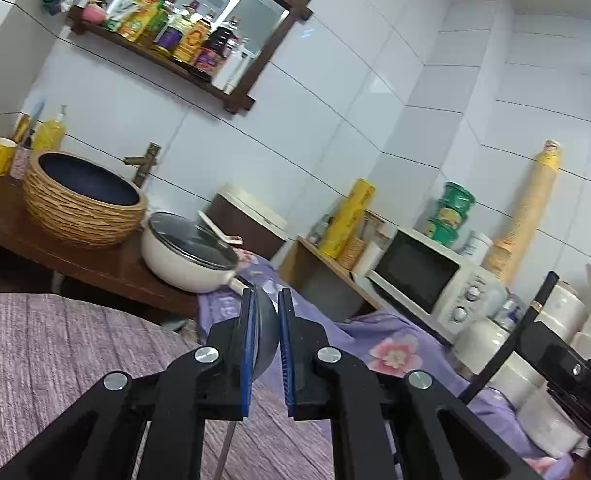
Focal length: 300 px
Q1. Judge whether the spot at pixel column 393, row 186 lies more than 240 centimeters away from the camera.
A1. no

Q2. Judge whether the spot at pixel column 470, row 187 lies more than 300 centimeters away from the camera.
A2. no

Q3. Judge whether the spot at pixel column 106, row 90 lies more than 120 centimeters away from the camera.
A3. no

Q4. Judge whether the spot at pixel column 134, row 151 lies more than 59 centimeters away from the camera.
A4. yes

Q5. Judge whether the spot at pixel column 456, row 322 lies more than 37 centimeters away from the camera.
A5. yes

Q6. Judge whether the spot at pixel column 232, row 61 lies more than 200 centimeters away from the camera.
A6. no

